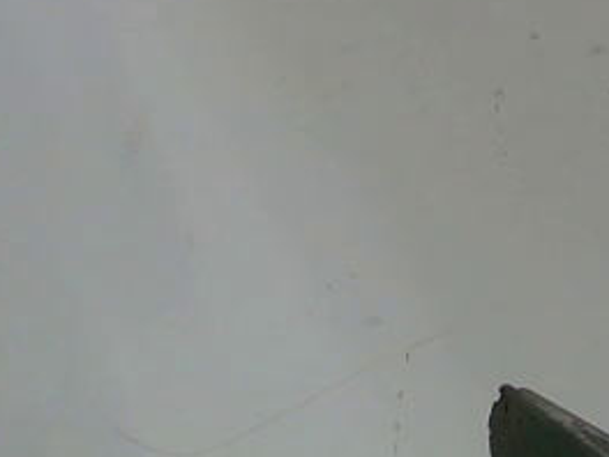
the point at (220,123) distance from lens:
50.3 cm.
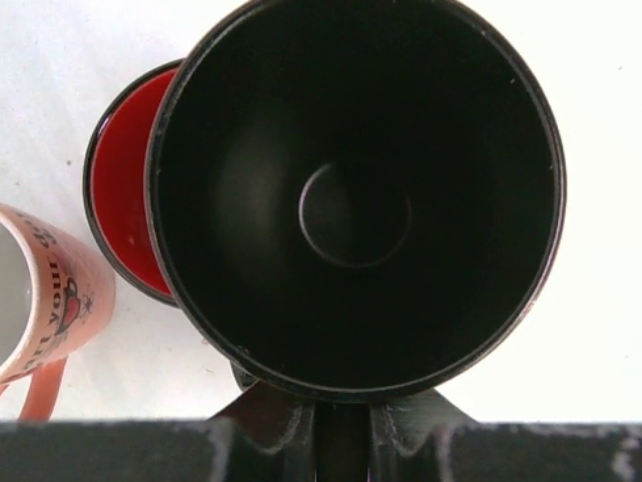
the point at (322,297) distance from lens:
12.9 cm.
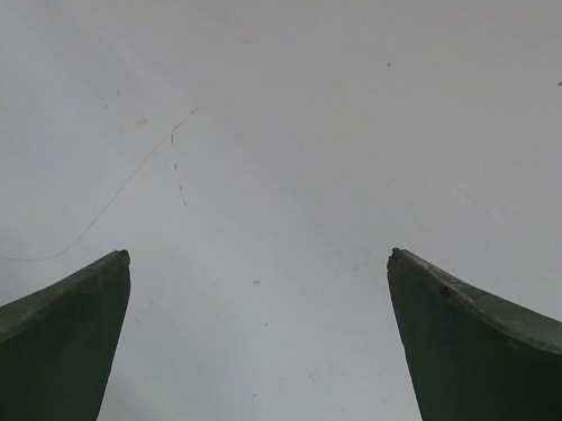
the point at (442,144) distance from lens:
31.4 cm.
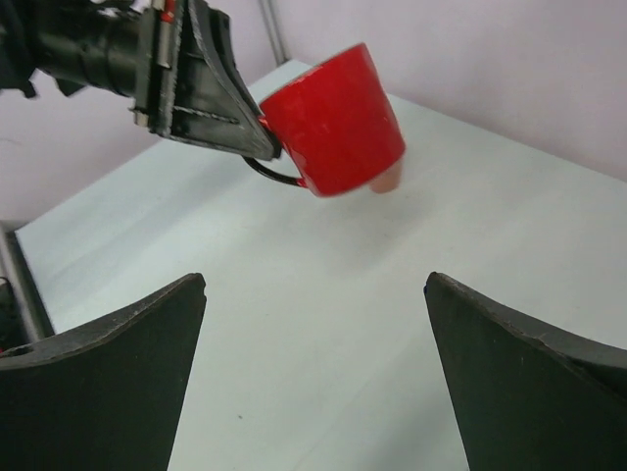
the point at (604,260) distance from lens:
44.8 cm.
